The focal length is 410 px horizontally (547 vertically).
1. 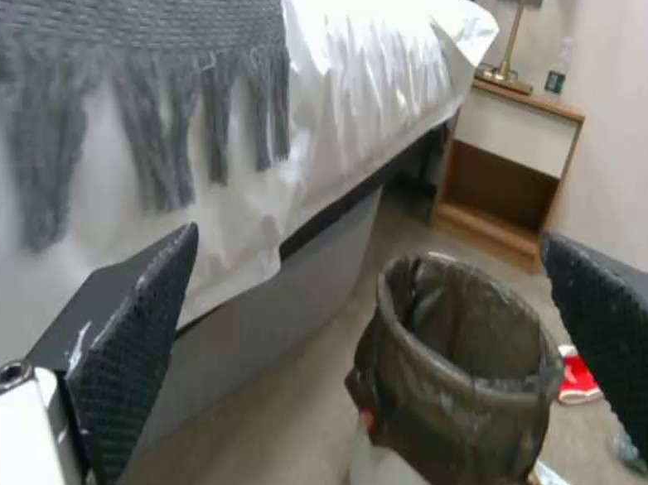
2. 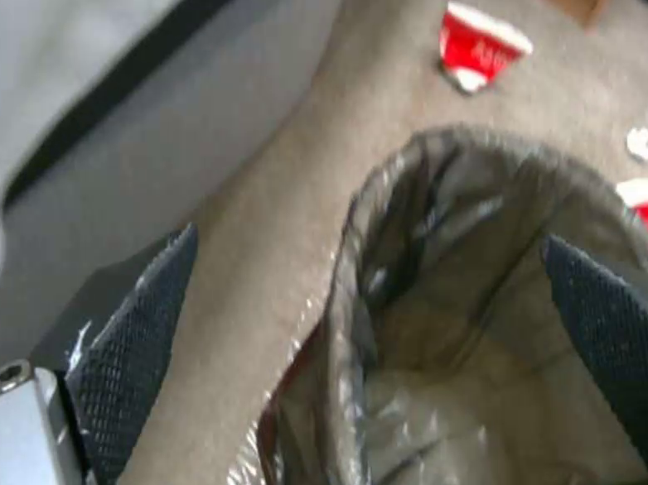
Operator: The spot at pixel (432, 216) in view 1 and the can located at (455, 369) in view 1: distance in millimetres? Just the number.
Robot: 1108
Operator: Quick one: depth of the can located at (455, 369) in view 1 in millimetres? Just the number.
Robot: 426
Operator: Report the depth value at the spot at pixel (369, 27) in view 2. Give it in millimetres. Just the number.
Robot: 709
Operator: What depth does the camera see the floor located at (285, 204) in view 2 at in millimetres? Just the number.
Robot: 497
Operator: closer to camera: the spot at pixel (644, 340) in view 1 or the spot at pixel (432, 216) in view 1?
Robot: spot at pixel (644, 340) in view 1
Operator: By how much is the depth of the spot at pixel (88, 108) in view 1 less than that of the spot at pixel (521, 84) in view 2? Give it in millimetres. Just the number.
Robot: 515
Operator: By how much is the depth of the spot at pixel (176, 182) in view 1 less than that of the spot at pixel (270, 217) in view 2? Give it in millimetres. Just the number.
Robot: 153
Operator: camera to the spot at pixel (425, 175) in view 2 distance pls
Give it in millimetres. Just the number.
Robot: 228
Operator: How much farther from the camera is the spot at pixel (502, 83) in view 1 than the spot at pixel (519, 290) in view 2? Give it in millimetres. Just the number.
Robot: 1046
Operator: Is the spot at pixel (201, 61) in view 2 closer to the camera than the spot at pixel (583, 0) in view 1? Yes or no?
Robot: yes
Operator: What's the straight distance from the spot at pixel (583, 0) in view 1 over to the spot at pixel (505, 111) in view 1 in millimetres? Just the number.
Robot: 455
